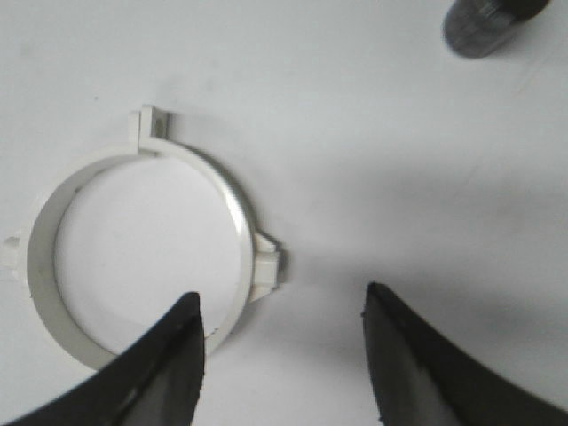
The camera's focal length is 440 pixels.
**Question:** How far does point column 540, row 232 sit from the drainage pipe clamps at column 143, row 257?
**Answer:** 19.9 cm.

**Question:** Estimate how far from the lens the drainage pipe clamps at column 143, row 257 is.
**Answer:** 23.3 cm.

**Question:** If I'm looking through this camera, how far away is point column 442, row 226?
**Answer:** 21.7 cm.

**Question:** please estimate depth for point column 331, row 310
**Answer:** 22.4 cm.

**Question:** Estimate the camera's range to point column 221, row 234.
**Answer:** 22.9 cm.

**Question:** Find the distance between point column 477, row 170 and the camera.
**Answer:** 21.3 cm.

